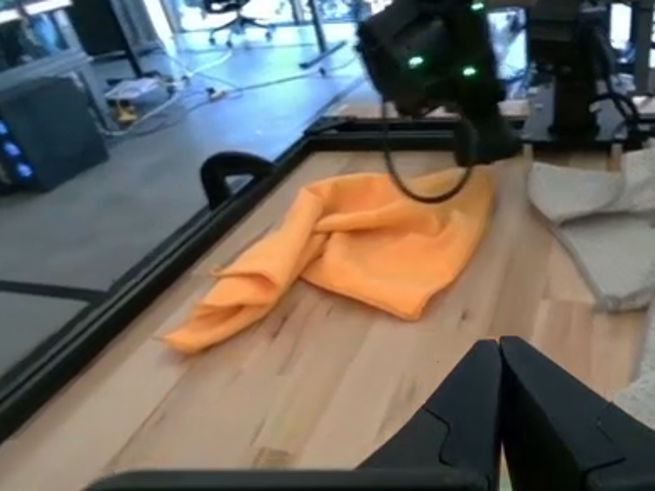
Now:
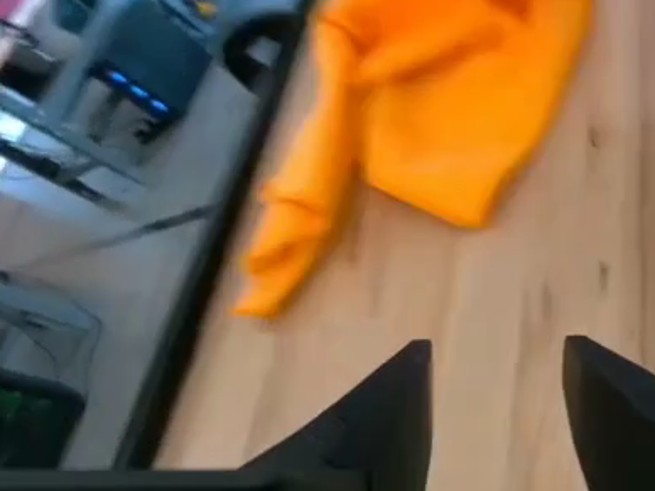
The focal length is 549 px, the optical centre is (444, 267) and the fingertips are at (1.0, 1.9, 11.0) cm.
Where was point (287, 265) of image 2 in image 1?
[228, 320]
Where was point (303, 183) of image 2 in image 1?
[274, 269]
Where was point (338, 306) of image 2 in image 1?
[249, 362]
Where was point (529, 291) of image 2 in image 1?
[404, 378]
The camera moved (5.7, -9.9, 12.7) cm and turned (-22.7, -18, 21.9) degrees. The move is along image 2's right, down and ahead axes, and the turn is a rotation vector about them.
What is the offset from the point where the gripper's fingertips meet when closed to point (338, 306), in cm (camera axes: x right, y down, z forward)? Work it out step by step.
In image 1: (249, 362)
Lens distortion: small
Corrected for the turn = (249, 362) rotated by (22.7, 18, -21.9) degrees = (433, 176)
Disparity in y = 176 − 306 = -130 px
Pixels from centre = 176 − 267 = -91 px
Depth = (focal length × move down − pixels from centre × move ahead) ÷ disparity = (549 × (-9.9) − (-91) × 12.7) ÷ (-130) = (-5435.1 − (-1155.7)) ÷ (-130) = -4279.4 ÷ (-130) = 32.9 cm
Right of the camera = (x − centre x) × depth ÷ focal length = (338 − 444) × 32.9 ÷ 549 = -6.4 cm
Down from the camera = (y − centre y) × depth ÷ focal length = (306 − 267) × 32.9 ÷ 549 = 2.3 cm
Offset = (right, down, depth) − fingertips = (-6.4, 2.3, 32.9) − (1.0, 1.9, 11.0) = (-7.4, 0.4, 21.9) cm
Between the fingers? no
